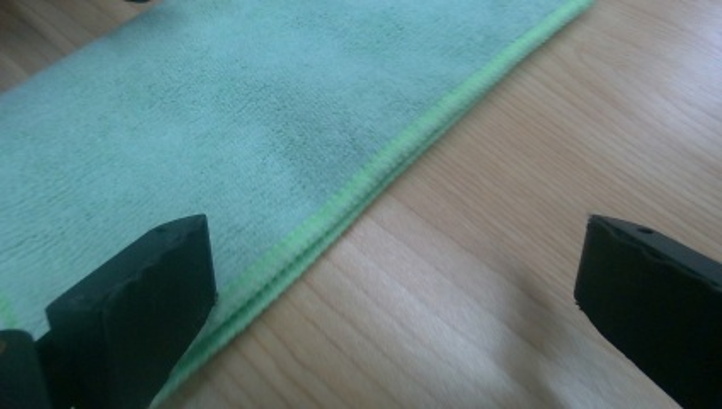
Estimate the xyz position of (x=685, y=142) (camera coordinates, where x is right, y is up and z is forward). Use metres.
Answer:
(0.117, 0.023, 0.132)

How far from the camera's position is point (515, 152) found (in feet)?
0.43

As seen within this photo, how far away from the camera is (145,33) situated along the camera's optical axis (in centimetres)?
15.0

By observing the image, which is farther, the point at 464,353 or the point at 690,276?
the point at 464,353

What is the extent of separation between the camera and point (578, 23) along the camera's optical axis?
0.523ft

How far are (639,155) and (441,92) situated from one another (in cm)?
7.3

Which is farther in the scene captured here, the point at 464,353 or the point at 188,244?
the point at 464,353

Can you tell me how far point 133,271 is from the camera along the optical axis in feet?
0.20

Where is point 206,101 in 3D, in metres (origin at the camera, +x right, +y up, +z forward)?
(-0.057, 0.039, 0.136)

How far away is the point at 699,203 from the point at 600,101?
4.8 cm

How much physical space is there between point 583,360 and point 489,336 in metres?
0.03

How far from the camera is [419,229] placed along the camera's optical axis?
0.390 feet

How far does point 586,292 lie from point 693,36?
0.480ft

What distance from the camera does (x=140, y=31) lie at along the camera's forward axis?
0.15 m

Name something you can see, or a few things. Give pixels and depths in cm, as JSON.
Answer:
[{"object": "cloth", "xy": [213, 128], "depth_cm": 13.2}, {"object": "bright green stitched hem", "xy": [383, 171], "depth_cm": 12.5}]

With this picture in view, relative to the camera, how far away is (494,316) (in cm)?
10.7

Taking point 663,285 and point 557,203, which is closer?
point 663,285

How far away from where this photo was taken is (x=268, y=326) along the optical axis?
10.6cm
